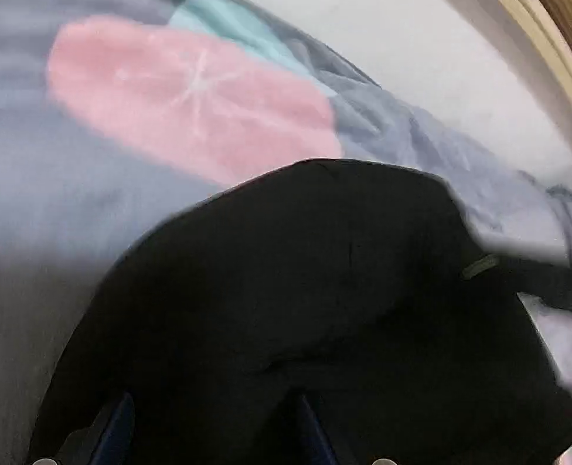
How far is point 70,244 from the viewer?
0.123 metres

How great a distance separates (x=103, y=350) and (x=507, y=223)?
0.473 m

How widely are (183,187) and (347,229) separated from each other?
8.5 cm

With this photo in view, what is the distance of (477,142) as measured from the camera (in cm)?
49.7

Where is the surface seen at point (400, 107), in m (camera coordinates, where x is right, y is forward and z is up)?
(0.140, 0.402, 0.152)

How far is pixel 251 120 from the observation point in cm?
24.2

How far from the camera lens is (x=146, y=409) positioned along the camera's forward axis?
10.1cm

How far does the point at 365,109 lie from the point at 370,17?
12.4 cm

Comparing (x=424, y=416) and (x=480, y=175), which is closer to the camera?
(x=424, y=416)

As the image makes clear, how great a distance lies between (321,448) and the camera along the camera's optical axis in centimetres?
8.6

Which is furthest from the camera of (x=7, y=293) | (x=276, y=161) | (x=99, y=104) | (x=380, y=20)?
(x=380, y=20)

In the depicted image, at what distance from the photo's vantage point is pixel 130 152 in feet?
0.560

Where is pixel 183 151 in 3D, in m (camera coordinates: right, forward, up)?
(-0.055, 0.193, 0.046)

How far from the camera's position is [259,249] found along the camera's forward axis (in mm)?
138

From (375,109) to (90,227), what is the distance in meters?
0.304

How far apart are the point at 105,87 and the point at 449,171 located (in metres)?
0.341

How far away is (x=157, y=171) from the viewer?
17.4 cm

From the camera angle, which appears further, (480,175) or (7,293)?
(480,175)

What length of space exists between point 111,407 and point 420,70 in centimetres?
46.7

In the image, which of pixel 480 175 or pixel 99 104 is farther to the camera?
pixel 480 175

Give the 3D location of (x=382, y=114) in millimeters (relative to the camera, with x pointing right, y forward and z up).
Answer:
(102, 352, 124)

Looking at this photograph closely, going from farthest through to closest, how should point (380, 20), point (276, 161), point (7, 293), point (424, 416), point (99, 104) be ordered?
point (380, 20)
point (276, 161)
point (99, 104)
point (424, 416)
point (7, 293)

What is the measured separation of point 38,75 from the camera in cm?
16.2
